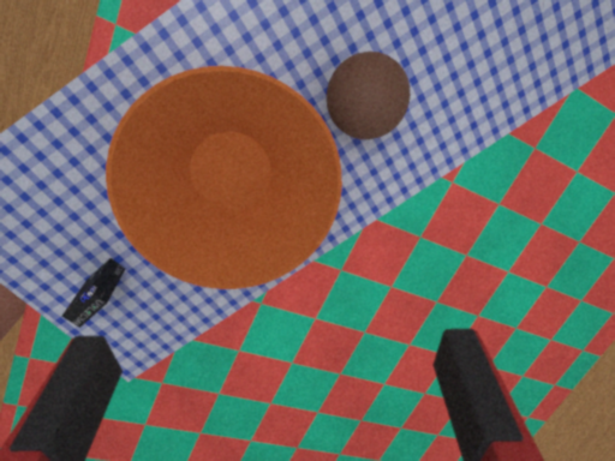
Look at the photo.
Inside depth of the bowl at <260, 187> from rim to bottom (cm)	4.8
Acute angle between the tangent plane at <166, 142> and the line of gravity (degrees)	41
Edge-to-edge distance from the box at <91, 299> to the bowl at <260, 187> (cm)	4.4
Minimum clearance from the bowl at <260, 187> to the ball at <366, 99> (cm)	1.4
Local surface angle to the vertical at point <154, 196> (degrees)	40
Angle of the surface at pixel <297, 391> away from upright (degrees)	90
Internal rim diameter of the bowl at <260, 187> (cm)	14.2
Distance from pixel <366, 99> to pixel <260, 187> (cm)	10.8
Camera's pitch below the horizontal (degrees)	64
